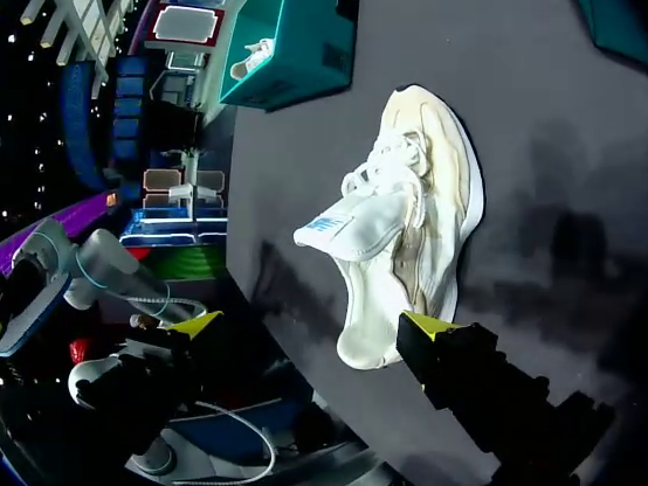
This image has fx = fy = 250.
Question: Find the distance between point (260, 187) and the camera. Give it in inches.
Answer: 26.1 in

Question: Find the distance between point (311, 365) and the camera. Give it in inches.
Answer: 19.6 in

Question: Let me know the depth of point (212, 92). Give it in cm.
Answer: 481.5 cm

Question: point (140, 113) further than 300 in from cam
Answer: no

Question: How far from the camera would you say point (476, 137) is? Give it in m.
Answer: 0.202 m

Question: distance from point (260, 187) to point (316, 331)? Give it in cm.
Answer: 41.6 cm

